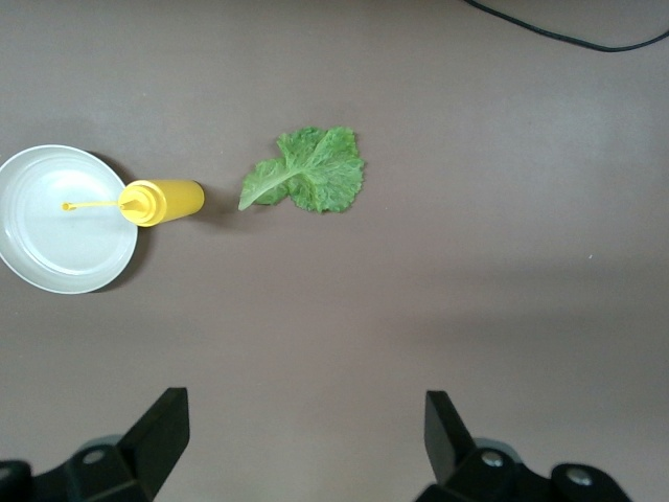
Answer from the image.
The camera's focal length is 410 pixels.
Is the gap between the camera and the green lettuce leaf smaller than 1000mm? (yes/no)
Yes.

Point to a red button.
Not found.

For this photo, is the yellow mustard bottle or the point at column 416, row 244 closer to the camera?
The yellow mustard bottle.

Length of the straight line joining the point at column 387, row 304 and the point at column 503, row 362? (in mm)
Approx. 193mm.

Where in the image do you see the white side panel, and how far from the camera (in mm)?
No white side panel in this image.

